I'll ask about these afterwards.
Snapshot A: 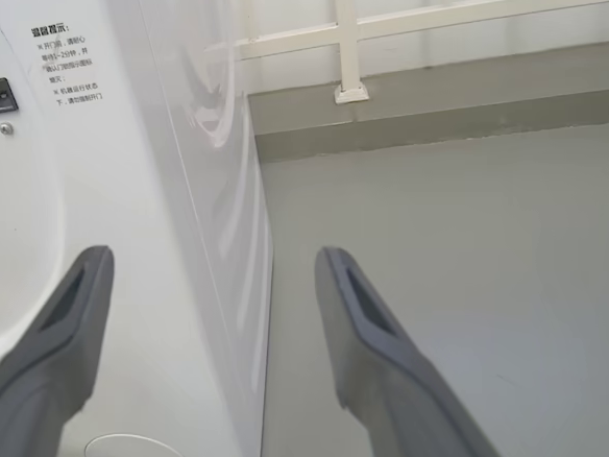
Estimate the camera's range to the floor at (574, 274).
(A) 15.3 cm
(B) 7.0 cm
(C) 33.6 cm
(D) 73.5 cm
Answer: D
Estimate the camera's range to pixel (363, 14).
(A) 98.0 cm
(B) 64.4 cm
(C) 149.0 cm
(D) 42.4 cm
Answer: A
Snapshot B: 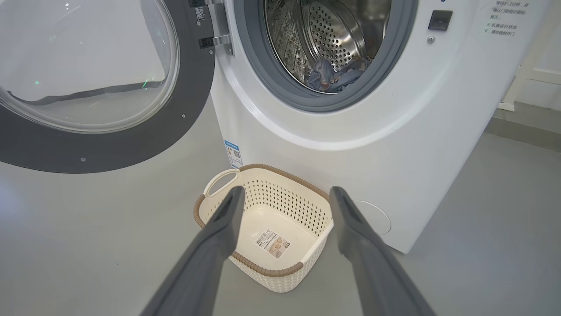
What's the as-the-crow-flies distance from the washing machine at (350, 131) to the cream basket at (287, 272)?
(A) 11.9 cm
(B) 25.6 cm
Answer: B
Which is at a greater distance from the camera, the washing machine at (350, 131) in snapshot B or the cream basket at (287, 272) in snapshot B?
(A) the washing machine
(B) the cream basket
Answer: A
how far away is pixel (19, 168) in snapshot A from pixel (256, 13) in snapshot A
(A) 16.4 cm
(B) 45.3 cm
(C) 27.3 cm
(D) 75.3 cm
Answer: D
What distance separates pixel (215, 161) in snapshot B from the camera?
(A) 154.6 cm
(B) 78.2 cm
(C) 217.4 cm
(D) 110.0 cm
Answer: B
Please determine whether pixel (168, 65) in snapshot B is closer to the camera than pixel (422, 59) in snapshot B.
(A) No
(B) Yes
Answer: A
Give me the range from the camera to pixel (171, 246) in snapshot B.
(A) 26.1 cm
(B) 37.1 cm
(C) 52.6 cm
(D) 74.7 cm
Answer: C
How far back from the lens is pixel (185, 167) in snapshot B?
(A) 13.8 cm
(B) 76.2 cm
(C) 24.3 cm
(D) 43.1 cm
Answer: B
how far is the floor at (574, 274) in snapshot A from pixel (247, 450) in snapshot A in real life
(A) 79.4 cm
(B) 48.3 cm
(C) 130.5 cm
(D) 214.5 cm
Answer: B
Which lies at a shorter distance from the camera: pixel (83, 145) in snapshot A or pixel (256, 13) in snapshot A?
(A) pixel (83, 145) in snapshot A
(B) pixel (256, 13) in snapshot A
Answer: A
